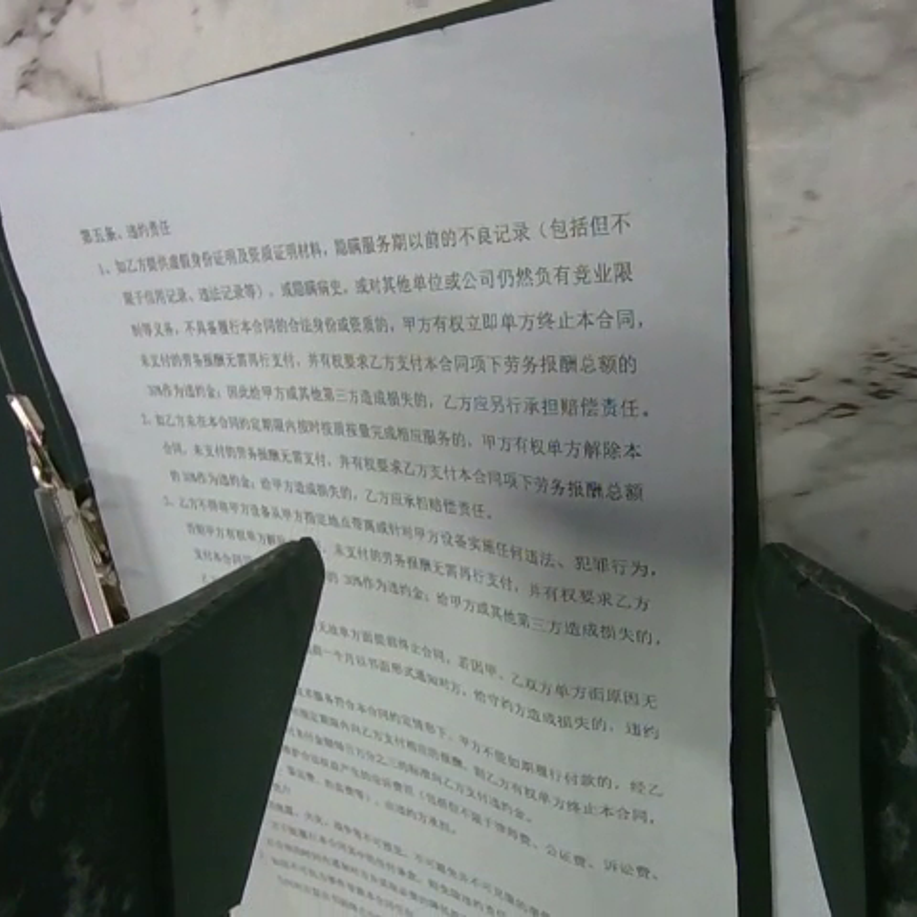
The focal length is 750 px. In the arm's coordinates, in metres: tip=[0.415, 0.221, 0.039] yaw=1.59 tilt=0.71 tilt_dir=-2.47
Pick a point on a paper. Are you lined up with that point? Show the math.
Paper: at (386, 300)
Where the gripper would land if it went straight down: (582, 523)
Offset right in the image ≈ -0.048 m
Offset up in the image ≈ 0.048 m
Image right, in the arm's axes = (cos(yaw), sin(yaw)) = (cos(1.59), sin(1.59)) = (-0.019, 1.000)
Image up, in the arm's axes = (-sin(yaw), cos(yaw)) = (-1.000, -0.019)
Move = offset right × image right + offset up × image up = -0.048 × (-0.019, 1.000) + 0.048 × (-1.000, -0.019) = (-0.047, -0.049) m
Goal = tip + move = (0.415, 0.221) + (-0.047, -0.049) = (0.368, 0.172) m
Length of the move = √((-0.047)² + (-0.049)²) = 0.068 m
Lined up (within 0.02 m)? 0.068 ≥ 0.02, so no
